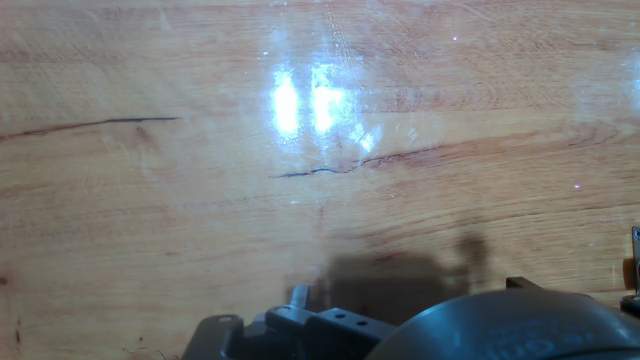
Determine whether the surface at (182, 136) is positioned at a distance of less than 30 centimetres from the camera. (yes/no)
no
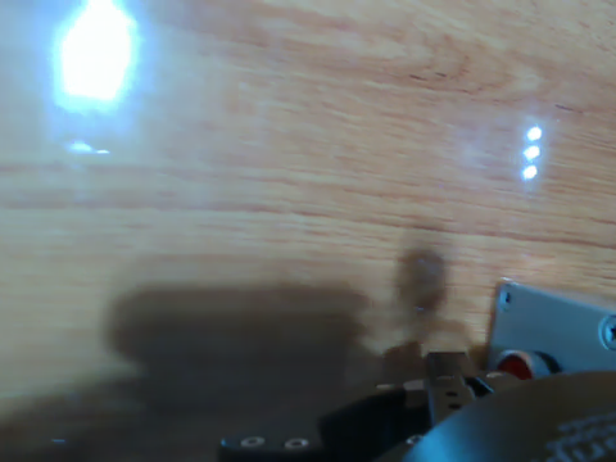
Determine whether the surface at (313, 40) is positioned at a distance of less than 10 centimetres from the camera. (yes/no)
no
